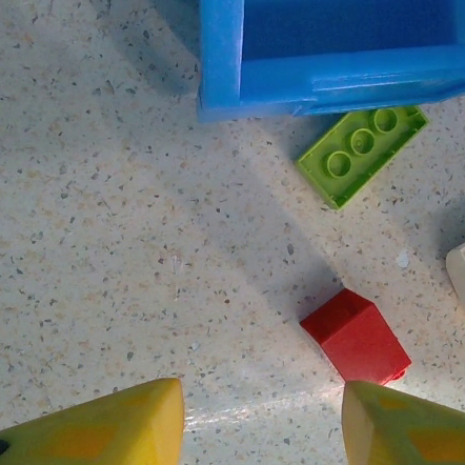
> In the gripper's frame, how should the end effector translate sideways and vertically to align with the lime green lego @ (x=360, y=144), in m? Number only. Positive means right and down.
+0.047, -0.029
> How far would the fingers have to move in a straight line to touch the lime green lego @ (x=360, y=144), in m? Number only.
0.145
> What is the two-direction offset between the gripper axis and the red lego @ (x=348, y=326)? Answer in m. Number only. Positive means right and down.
+0.039, +0.043
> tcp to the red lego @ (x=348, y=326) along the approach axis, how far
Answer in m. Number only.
0.085
